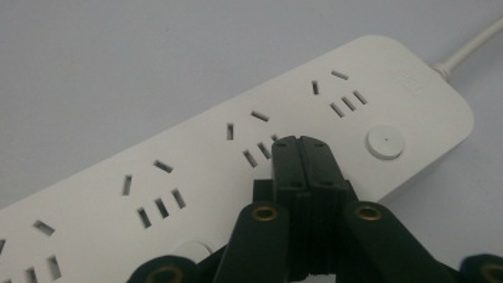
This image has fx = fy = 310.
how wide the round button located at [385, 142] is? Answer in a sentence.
In reality, the round button located at [385, 142] is 1.5 cm wide.
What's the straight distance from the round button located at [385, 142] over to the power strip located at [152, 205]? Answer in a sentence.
The actual distance between the round button located at [385, 142] and the power strip located at [152, 205] is close to 8.8 cm.
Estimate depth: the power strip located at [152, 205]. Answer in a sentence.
The power strip located at [152, 205] lies at roughly 10.6 cm from the camera.
